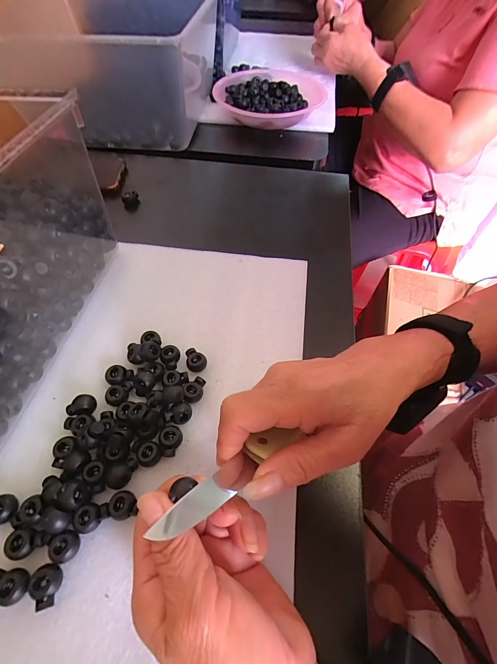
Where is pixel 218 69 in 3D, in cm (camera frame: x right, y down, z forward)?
(-8.4, -73.8, 87.6)

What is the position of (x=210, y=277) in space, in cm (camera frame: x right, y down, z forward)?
(-4.7, -6.7, 38.2)

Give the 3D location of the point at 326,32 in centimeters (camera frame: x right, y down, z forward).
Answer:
(24.3, -92.7, 96.5)

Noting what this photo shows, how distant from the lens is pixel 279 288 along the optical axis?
0.375 m

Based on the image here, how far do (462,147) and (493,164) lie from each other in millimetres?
295

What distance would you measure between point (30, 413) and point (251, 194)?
0.430 meters

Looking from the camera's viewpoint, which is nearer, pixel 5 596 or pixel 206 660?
pixel 206 660

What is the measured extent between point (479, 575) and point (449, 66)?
109.6 centimetres

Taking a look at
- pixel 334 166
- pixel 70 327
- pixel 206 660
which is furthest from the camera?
pixel 334 166

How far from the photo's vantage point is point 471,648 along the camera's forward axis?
25.2cm

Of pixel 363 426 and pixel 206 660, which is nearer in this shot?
pixel 206 660

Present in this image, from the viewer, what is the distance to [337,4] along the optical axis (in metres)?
1.038

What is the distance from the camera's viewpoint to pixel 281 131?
686 millimetres

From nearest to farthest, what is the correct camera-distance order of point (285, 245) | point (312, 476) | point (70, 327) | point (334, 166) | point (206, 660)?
point (206, 660)
point (312, 476)
point (70, 327)
point (285, 245)
point (334, 166)

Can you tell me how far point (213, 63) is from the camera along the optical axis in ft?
2.809

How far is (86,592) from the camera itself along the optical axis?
21.0 centimetres

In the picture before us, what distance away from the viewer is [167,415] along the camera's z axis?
0.850ft

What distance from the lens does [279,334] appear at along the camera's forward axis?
0.334 meters

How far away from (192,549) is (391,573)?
26.1 centimetres

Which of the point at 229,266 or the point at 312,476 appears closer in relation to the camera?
the point at 312,476

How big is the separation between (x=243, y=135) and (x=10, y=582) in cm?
77.8

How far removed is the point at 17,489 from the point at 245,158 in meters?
0.617

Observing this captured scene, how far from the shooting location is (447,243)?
1.063 metres
